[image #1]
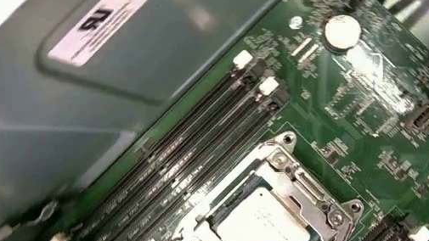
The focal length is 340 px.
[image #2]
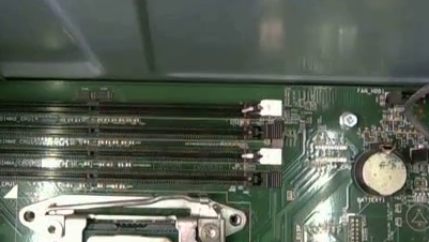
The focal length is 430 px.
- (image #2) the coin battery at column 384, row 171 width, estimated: 2.3 cm
